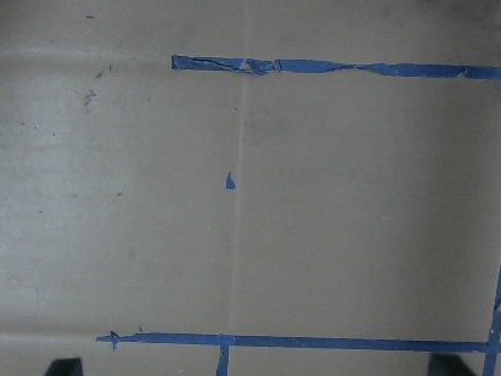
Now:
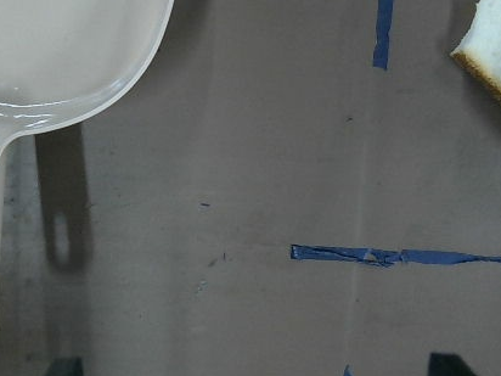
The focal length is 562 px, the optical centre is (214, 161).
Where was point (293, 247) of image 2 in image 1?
[174, 58]
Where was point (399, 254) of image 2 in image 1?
[272, 64]
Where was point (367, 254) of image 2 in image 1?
[243, 64]
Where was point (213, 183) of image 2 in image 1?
out of view
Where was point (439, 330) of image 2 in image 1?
[313, 137]
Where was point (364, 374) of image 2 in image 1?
[245, 180]
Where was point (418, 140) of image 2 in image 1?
out of view
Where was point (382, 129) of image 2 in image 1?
out of view
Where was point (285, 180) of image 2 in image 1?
out of view
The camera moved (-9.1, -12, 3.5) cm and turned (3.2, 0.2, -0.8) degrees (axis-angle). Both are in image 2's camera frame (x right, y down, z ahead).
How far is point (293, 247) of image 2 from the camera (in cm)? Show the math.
Same point in image 1: (174, 58)
Lens distortion: small
With the camera's turn undone = (174, 58) rotated by (-3.2, -0.2, 0.8) degrees = (174, 90)
Disparity in y = 90 - 247 = -157 px
Pixels from centre = 90 - 161 = -71 px
Depth = (focal length × move down - pixels from centre × move ahead) / disparity = (562 × (-12) - (-71) × 3.5) / (-157) = (-6744 - (-248.5)) / (-157) = -6495.5 / (-157) = 41.4 cm
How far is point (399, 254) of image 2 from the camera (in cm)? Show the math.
Same point in image 1: (272, 64)
Lens distortion: small
With the camera's turn undone = (272, 64) rotated by (-3.2, -0.2, 0.8) degrees = (271, 97)
Disparity in y = 97 - 254 = -157 px
Pixels from centre = 97 - 161 = -64 px
Depth = (focal length × move down - pixels from centre × move ahead) / disparity = (562 × (-12) - (-64) × 3.5) / (-157) = (-6744 - (-224)) / (-157) = -6520 / (-157) = 41.5 cm
